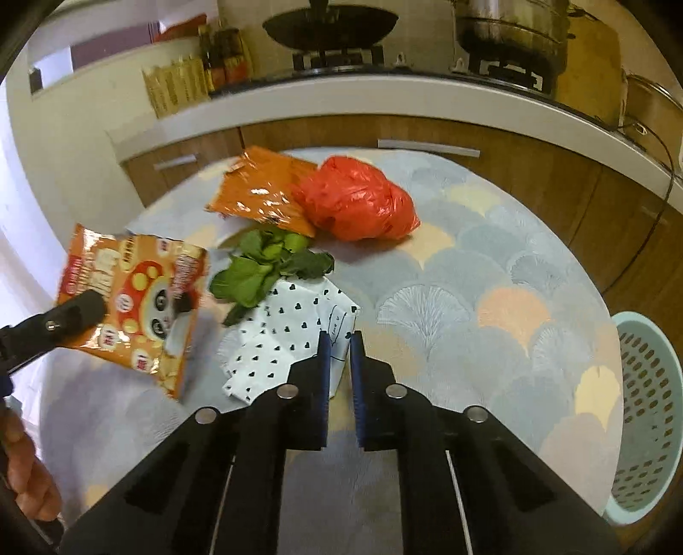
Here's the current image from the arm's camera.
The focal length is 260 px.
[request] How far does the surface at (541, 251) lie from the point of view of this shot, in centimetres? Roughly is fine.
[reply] 18 cm
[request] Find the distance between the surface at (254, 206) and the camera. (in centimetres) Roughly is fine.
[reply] 18 cm
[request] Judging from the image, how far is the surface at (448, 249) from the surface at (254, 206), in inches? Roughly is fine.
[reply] 6 in
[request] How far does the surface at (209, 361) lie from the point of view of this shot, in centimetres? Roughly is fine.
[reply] 15 cm
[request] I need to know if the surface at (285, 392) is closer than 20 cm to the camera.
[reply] yep
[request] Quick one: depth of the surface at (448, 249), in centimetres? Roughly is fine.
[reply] 19 cm
